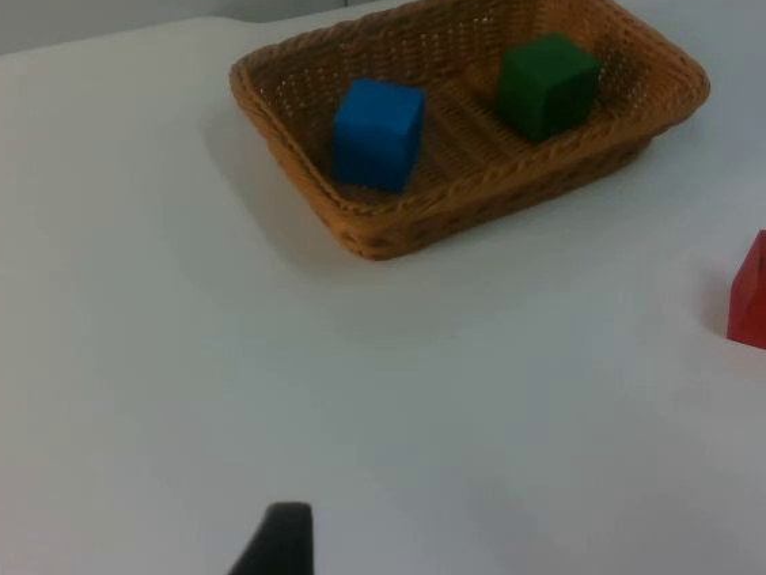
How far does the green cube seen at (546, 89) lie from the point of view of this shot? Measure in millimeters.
568 millimeters

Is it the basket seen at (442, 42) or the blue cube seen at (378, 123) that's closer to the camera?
The blue cube

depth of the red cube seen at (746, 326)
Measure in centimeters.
49.7 centimeters

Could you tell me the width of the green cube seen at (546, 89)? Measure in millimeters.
68 millimeters

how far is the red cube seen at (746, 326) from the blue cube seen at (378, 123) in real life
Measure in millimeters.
256 millimeters

